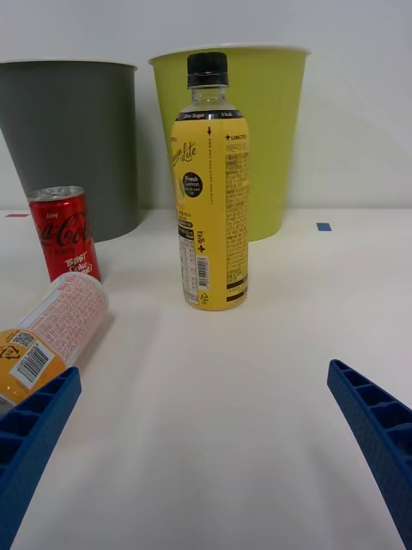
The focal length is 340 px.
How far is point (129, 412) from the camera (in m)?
0.220
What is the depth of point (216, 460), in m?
0.188
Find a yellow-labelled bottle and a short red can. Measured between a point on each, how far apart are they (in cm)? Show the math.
Yellow-labelled bottle: at (209, 146), depth ≈ 24.6 cm
Short red can: at (62, 222), depth ≈ 31.5 cm
Offset across the image ≈ 14.5 cm
Depth offset = 31.5 − 24.6 = 6.9 cm
Total distance = √(offset across the image² + depth offset²) = √(14.5² + 6.9²) = 16.1 cm
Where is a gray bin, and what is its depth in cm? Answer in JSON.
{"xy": [86, 125], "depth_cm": 42.1}
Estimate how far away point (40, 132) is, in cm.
41.2
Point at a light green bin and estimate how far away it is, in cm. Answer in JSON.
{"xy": [268, 87], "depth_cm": 37.7}
